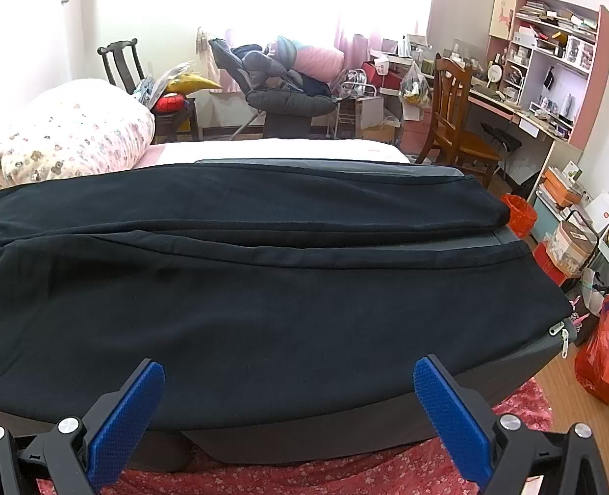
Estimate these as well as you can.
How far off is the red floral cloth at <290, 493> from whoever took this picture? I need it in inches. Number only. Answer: 11.8
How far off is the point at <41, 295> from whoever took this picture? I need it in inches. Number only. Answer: 8.8
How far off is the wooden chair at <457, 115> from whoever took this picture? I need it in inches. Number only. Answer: 60.6
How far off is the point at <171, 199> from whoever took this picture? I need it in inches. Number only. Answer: 13.5
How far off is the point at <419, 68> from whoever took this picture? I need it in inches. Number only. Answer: 72.7
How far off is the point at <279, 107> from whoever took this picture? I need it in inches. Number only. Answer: 59.3
